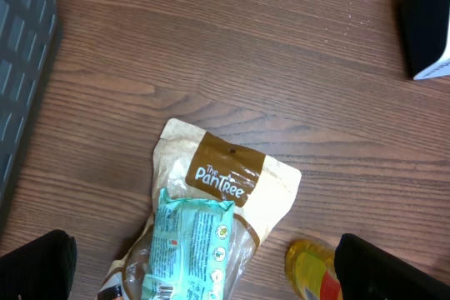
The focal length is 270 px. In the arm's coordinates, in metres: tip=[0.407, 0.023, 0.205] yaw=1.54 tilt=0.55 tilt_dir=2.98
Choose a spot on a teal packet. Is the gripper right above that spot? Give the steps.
Teal packet: pixel (186, 272)
Spot straight below the gripper: (186, 202)
Error right in the picture ≈ 0.000 m
Error up in the picture ≈ -0.062 m
Picture right, in the arm's axes = (cos(yaw), sin(yaw)) = (cos(1.54), sin(1.54)) = (0.031, 1.000)
Picture up, in the arm's axes = (-sin(yaw), cos(yaw)) = (-1.000, 0.031)
Move = error right × picture right + error up × picture up = 0.000 × (0.031, 1.000) + (-0.062) × (-1.000, 0.031) = (0.062, -0.002) m
Goal = tip + move = (0.407, 0.023) + (0.062, -0.002) = (0.469, 0.021) m
Distance to move = √(0.062² + (-0.002)²) = 0.062 m
Lined up (within 0.02 m)? 0.062 ≥ 0.02, so no
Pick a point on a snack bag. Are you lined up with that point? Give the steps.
Snack bag: pixel (210, 169)
Spot straight below the gripper: (186, 202)
Error right in the picture ≈ 0.024 m
Error up in the picture ≈ 0.032 m
Picture right, in the arm's axes = (cos(yaw), sin(yaw)) = (cos(1.54), sin(1.54)) = (0.031, 1.000)
Picture up, in the arm's axes = (-sin(yaw), cos(yaw)) = (-1.000, 0.031)
Move = error right × picture right + error up × picture up = 0.024 × (0.031, 1.000) + 0.032 × (-1.000, 0.031) = (-0.031, 0.025) m
Goal = tip + move = (0.407, 0.023) + (-0.031, 0.025) = (0.376, 0.048) m
Distance to move = √((-0.031)² + 0.025²) = 0.040 m
Lined up (within 0.02 m)? 0.040 ≥ 0.02, so no
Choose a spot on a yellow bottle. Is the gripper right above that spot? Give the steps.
Yellow bottle: pixel (310, 269)
Spot straight below the gripper: (186, 202)
Error right in the picture ≈ 0.117 m
Error up in the picture ≈ -0.062 m
Picture right, in the arm's axes = (cos(yaw), sin(yaw)) = (cos(1.54), sin(1.54)) = (0.031, 1.000)
Picture up, in the arm's axes = (-sin(yaw), cos(yaw)) = (-1.000, 0.031)
Move = error right × picture right + error up × picture up = 0.117 × (0.031, 1.000) + (-0.062) × (-1.000, 0.031) = (0.066, 0.115) m
Goal = tip + move = (0.407, 0.023) + (0.066, 0.115) = (0.473, 0.138) m
Distance to move = √(0.066² + 0.115²) = 0.133 m
Lined up (within 0.02 m)? 0.133 ≥ 0.02, so no
